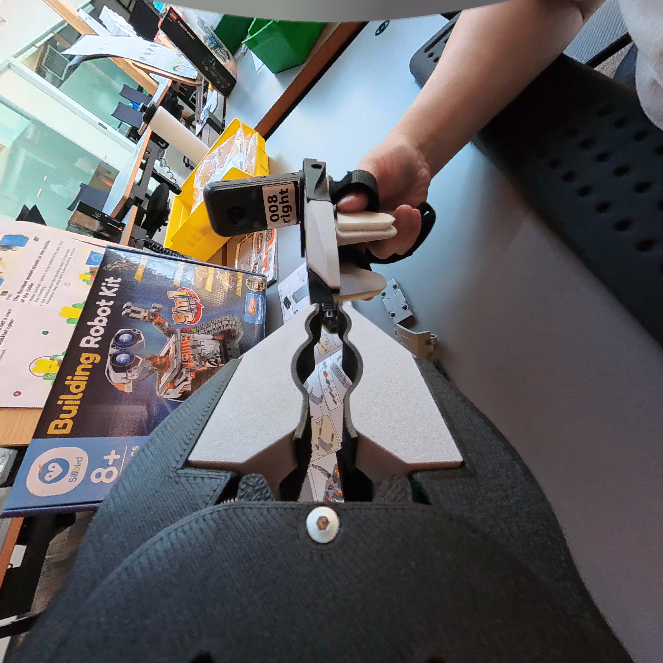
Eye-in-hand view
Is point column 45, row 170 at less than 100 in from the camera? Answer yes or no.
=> No
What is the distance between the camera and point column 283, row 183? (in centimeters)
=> 24.5 cm
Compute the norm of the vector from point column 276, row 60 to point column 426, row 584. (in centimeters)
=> 108.0 cm
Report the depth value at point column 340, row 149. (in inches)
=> 19.9 in
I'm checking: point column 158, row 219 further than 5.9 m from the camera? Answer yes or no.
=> No
